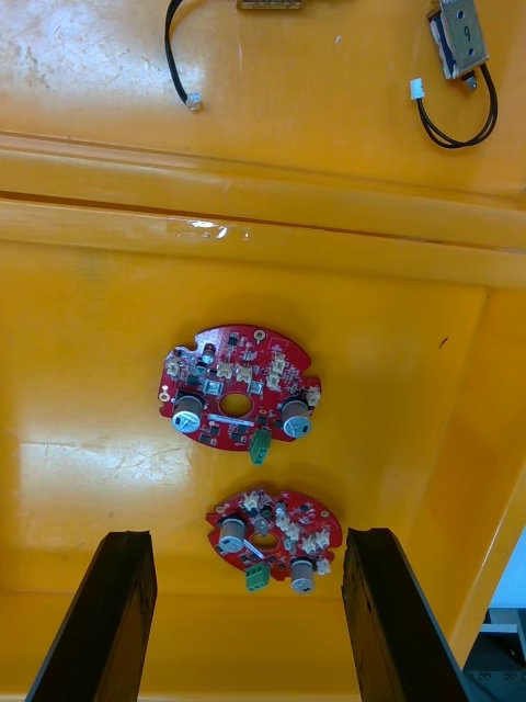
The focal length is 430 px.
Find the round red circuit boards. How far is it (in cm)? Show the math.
Position in the image: (235, 386)
Edge pixels: (164, 363), (312, 412)
Size in the image = √((312 − 164)² + (412 − 363)²) = 156 px
True size ≈ 9.1 cm
Distance from the camera = focal length × true size ÷ size in the image = 430 × 9.1 ÷ 156 = 25.1 cm
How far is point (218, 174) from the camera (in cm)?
15.8
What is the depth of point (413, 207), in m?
0.16
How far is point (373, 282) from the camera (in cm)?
24.0
